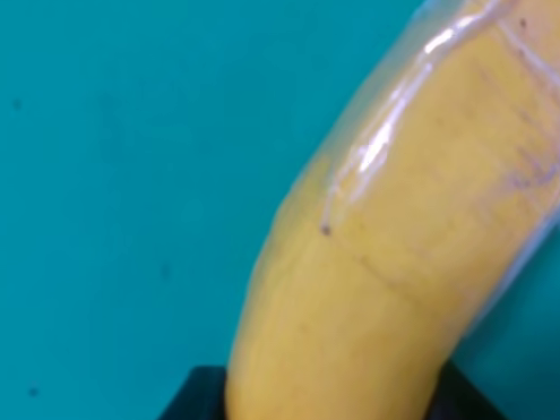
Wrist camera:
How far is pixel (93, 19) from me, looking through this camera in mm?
108

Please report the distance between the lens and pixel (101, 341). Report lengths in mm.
121

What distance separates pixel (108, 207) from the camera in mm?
115

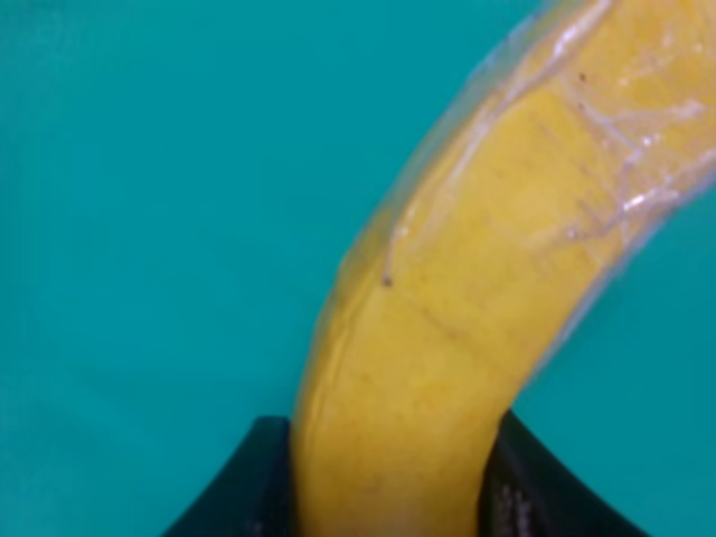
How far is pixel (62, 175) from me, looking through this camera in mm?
235

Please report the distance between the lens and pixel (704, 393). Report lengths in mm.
266

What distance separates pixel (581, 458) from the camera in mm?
265

